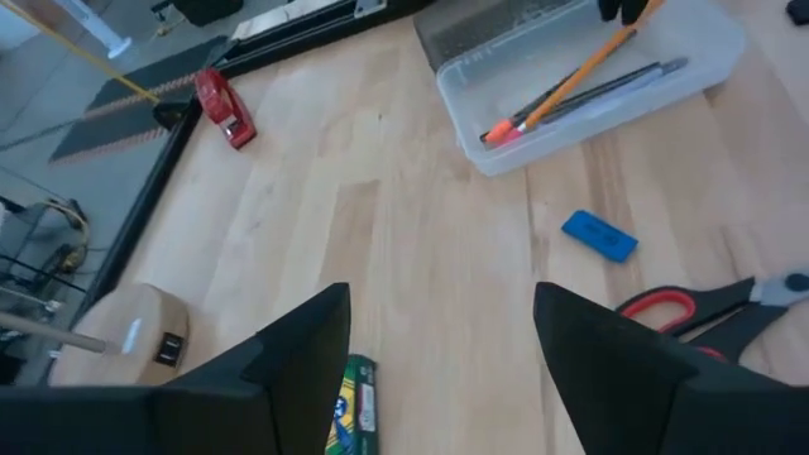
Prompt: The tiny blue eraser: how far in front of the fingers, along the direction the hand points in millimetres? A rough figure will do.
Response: 180

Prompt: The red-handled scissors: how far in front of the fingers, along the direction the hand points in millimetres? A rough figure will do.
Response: 105

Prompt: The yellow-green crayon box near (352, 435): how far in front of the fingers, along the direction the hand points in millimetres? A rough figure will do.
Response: 103

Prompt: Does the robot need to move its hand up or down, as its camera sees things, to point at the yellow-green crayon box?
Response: down

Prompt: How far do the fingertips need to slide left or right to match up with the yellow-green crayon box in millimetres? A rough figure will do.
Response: left by 46

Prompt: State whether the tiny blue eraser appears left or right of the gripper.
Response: right

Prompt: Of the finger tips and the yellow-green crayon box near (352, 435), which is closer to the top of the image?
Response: The finger tips.

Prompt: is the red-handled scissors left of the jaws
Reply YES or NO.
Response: NO.

